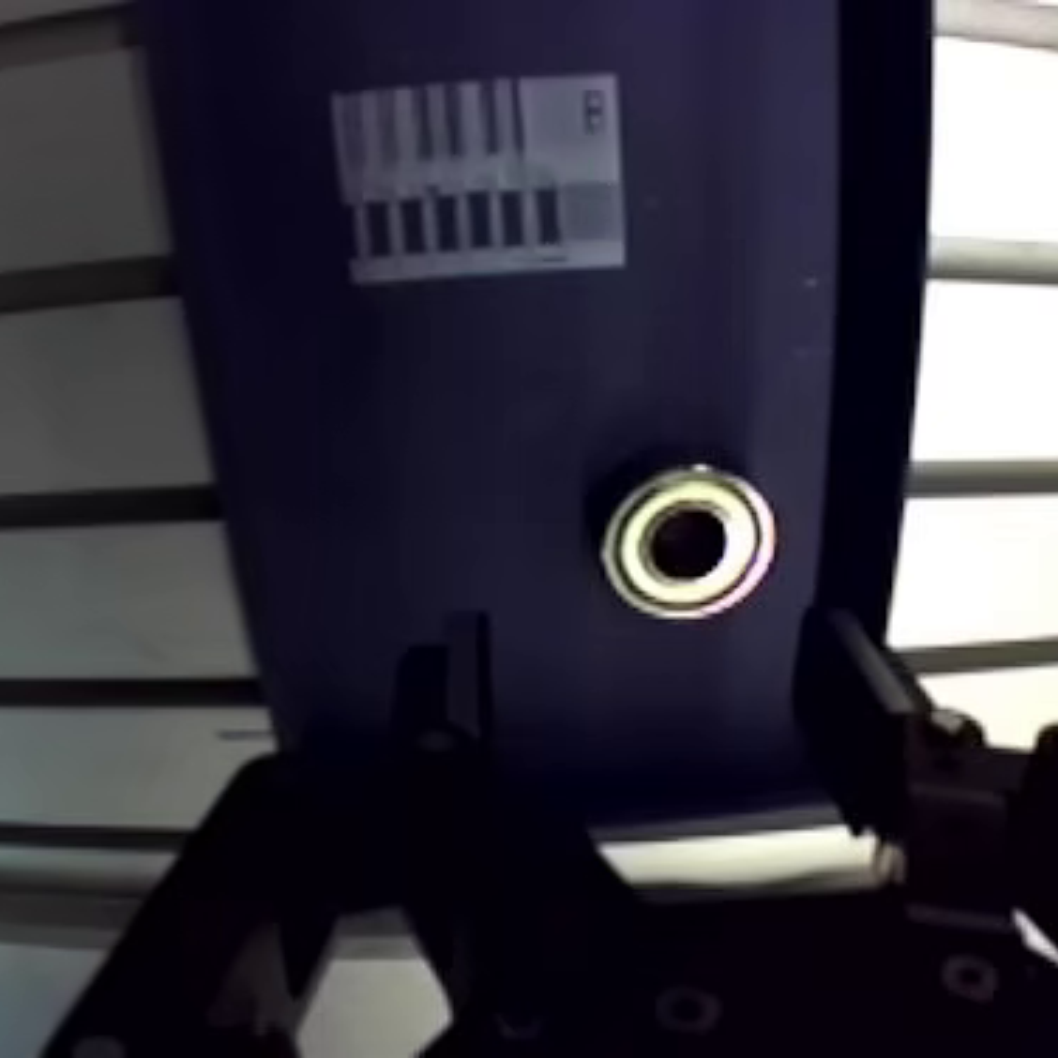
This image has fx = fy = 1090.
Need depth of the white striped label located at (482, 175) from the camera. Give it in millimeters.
185 mm.
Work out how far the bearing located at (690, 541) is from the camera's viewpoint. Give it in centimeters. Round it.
22 cm.
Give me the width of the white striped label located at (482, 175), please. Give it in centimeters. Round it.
5 cm.
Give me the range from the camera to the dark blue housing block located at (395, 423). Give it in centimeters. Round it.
21 cm.
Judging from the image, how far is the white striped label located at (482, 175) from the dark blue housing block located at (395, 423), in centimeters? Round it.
5 cm.
